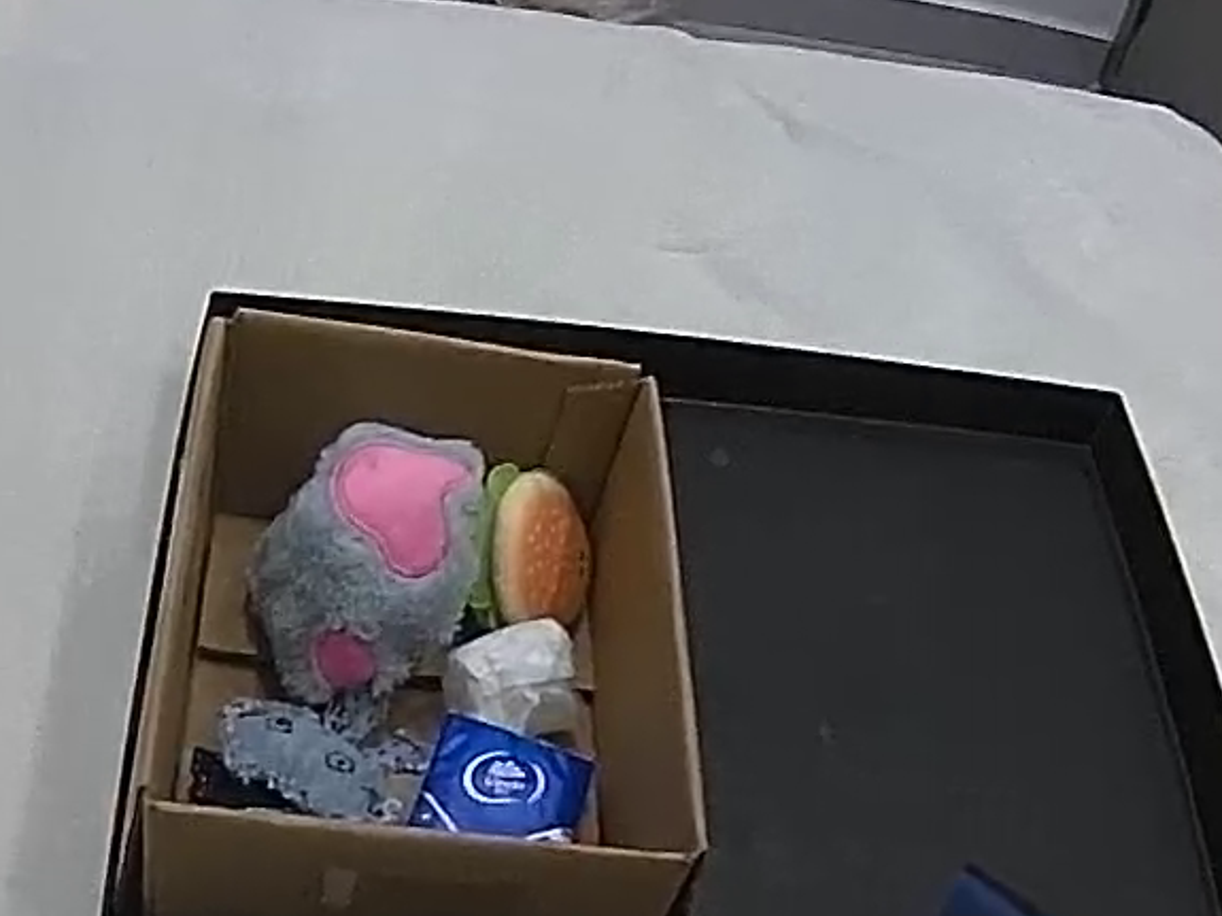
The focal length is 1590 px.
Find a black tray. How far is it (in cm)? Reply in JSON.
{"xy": [946, 625], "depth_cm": 61.9}
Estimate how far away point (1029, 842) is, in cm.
55.2
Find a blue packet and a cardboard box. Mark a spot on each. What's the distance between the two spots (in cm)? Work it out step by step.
Blue packet: at (498, 781), depth ≈ 49.9 cm
Cardboard box: at (226, 885), depth ≈ 42.7 cm
Offset across the image ≈ 8.0 cm
Depth offset = 49.9 - 42.7 = 7.2 cm
Total distance = √(offset across the image² + depth offset²) = √(8.0² + 7.2²) = 10.8 cm
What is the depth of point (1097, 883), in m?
0.544
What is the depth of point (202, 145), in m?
0.797
